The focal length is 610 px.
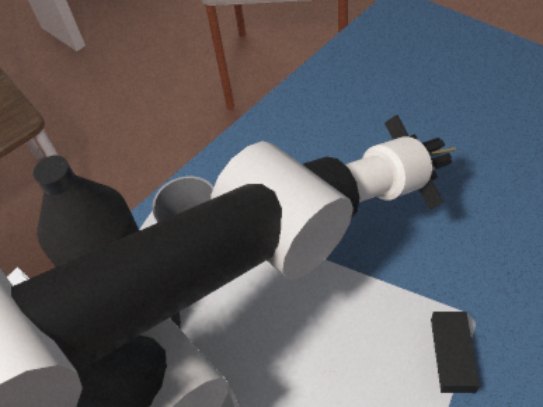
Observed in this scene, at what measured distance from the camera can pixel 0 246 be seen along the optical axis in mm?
1840

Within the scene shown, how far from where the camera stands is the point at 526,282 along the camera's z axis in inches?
28.87

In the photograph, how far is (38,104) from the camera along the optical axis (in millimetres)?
2199

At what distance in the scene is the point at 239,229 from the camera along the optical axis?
19.18 inches

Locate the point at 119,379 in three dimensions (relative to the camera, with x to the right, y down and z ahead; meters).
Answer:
(-0.111, 0.128, 0.432)

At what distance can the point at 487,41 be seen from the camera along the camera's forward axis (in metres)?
0.972

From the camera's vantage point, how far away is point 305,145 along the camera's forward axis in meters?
0.884

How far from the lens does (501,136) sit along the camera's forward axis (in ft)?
2.825

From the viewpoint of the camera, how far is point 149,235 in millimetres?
444

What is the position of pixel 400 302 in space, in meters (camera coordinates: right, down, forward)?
(0.150, 0.116, 0.731)

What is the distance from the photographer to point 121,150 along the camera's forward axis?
2.026 metres

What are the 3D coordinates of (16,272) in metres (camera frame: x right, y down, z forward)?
(-0.313, 0.085, 0.717)
